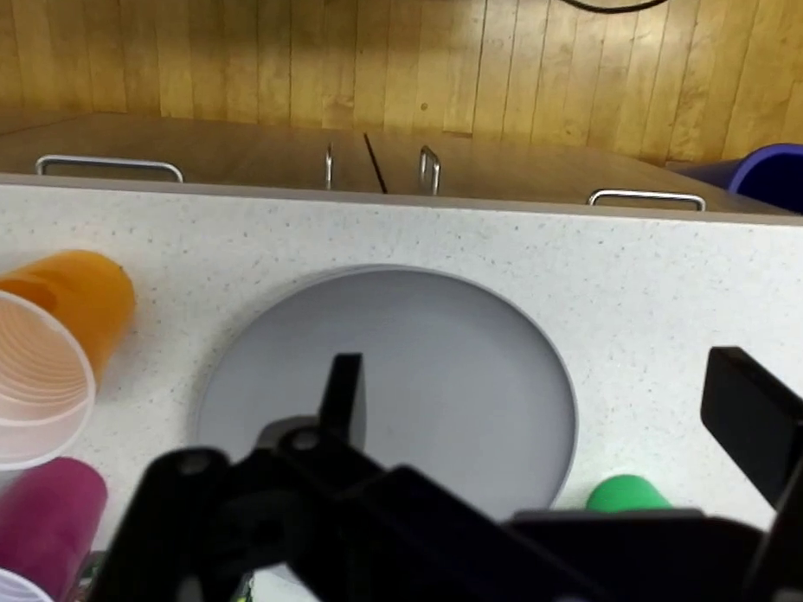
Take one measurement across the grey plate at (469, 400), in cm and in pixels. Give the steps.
Real size ≈ 24.4 cm
Edge pixels: (232, 343), (575, 420)
Size in pixels = √((575 − 232)² + (420 − 343)²) = 352 px
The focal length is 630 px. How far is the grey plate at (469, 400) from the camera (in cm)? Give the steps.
Depth = focal length × real size / size in pixels = 630 × 24.4 / 352 = 43.7 cm
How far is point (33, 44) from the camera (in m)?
1.072
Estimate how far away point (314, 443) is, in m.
0.115
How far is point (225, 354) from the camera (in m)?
0.406
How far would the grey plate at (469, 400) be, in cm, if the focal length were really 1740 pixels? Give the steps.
Depth = focal length × real size / size in pixels = 1740 × 24.4 / 352 = 120.6 cm
